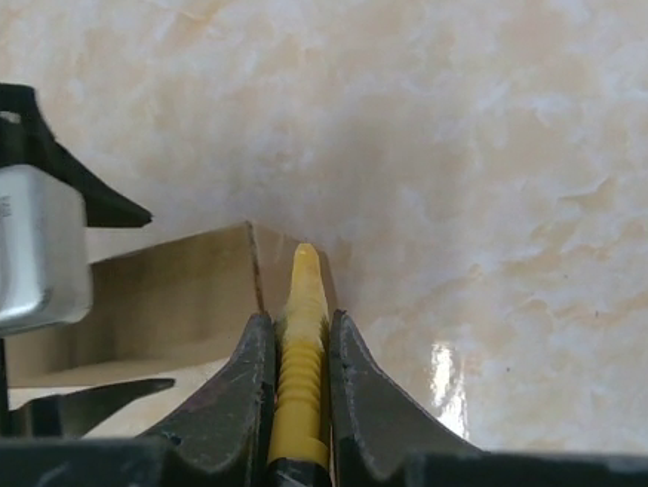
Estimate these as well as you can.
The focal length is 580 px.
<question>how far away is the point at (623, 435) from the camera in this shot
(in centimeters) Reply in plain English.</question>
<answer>Along the camera's viewing axis, the point at (623, 435) is 27 cm out.</answer>
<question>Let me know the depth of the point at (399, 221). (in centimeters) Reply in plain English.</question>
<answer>The point at (399, 221) is at a depth of 33 cm.</answer>
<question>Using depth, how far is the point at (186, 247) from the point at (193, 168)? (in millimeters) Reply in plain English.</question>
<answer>Straight-line distance, the point at (186, 247) to the point at (193, 168): 133 mm.</answer>
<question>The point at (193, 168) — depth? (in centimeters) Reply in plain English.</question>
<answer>The camera is separated from the point at (193, 168) by 39 cm.</answer>
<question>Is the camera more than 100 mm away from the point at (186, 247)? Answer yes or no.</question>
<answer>Yes</answer>
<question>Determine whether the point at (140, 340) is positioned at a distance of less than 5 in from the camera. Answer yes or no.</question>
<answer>No</answer>
